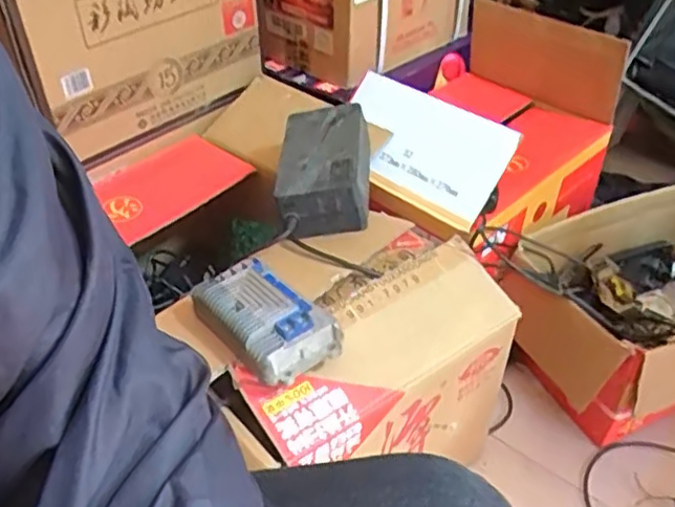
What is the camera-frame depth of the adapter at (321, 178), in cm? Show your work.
Edges: (321, 107), (321, 235)
Physical size across the line of sight ≈ 16.6 cm
Size in the image = 235 - 107 = 128 px
Focal length ≈ 680 px
Distance from the camera = focal length × physical size / size in the image = 680 × 16.6 / 128 = 88.2 cm
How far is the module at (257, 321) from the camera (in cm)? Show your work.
Edges: (222, 272), (316, 366)
Physical size across the line of sight ≈ 13.4 cm
Size in the image = √((316 - 222)² + (366 - 272)²) = 133 px
Distance from the camera = focal length × physical size / size in the image = 680 × 13.4 / 133 = 68.5 cm
